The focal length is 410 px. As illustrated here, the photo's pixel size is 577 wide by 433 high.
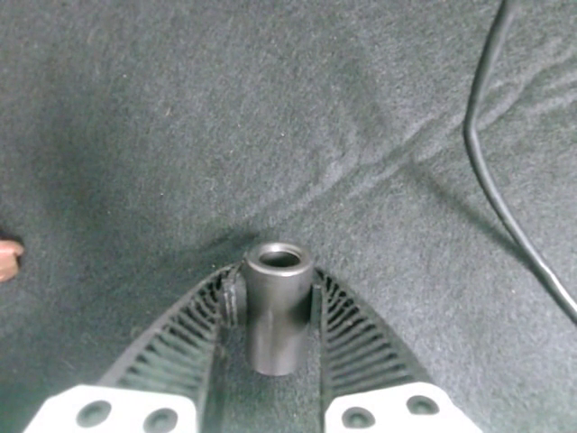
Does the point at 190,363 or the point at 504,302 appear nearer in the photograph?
the point at 190,363

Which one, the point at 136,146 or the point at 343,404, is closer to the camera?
the point at 343,404

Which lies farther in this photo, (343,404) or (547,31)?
(547,31)

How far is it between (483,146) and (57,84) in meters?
0.15

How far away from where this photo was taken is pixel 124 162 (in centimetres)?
14.6

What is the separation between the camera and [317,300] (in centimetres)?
11.6

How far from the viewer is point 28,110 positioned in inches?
5.94

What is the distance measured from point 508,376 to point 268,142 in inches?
4.09

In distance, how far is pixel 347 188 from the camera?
0.13 meters

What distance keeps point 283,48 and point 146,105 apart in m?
0.05

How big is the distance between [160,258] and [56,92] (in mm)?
72

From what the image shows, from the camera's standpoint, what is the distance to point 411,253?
0.425 feet

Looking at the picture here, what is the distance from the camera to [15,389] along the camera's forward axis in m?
0.15

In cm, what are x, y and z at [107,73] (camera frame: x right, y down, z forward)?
(-6.3, -4.9, 14.6)

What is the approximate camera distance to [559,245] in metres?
0.12

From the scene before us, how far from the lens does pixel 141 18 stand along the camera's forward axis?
145mm

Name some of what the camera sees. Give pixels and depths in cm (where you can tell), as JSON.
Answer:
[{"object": "dark sleeve", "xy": [278, 302], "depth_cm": 11.1}, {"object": "thin black cable", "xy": [488, 182]}]

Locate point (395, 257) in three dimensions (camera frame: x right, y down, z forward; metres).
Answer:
(0.035, 0.015, 0.131)
